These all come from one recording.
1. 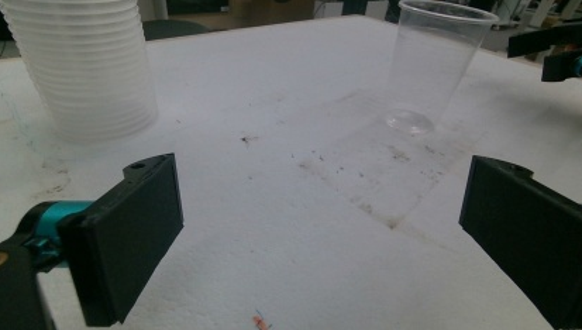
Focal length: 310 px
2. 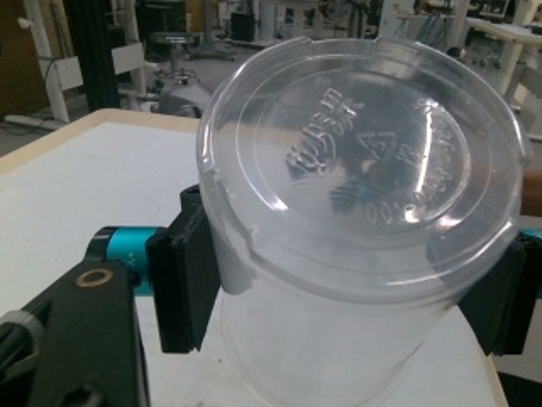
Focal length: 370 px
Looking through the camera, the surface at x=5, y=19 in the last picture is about 213.5cm away.
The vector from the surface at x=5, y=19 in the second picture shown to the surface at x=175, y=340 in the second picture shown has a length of 271.8cm.
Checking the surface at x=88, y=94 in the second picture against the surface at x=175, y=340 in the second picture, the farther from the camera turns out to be the surface at x=88, y=94 in the second picture.
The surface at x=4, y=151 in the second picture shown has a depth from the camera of 192.0cm.
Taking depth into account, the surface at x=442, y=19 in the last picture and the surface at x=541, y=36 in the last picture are 77.8cm apart.
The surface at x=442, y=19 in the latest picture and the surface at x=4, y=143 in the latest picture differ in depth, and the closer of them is the surface at x=4, y=143 in the latest picture.
